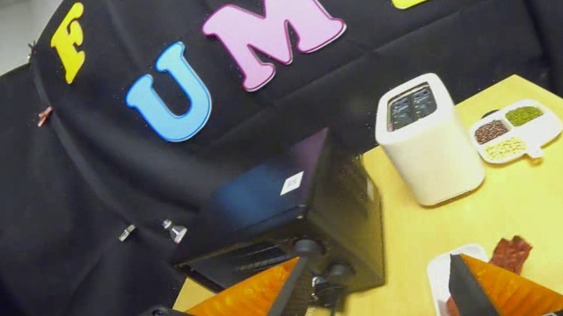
Question: the camera and the white two-slot toaster at pixel (431, 147) more than 7 inches apart? (Y/N)
Answer: Y

Question: What's the additional depth of the black toaster oven at pixel (296, 208) compared with the spot at pixel (243, 305)?
Answer: 8.3 inches, approximately.

Question: The white divided dish at pixel (516, 131) from the reddish-brown strip at pixel (511, 252), distance?
Answer: Close to 12.0 inches.

Question: What depth does the camera see the white divided dish at pixel (516, 131) at?
Answer: 13.9 inches or so.

Question: How much distance lies between the spot at pixel (243, 305) and the spot at pixel (317, 81), point to point?
Answer: Close to 31.1 inches.

Question: How far away does the spot at pixel (522, 143) sit from the point where this was shot?
Answer: It's roughly 13.0 inches from the lens.

Question: What is the direct line distance between the white two-slot toaster at pixel (431, 147) and the spot at pixel (469, 206)?
Answer: I get 4.8 inches.

Question: Give an estimate of the distance between the spot at pixel (522, 143) and the black toaster oven at pixel (296, 208).
Answer: Roughly 14.3 inches.

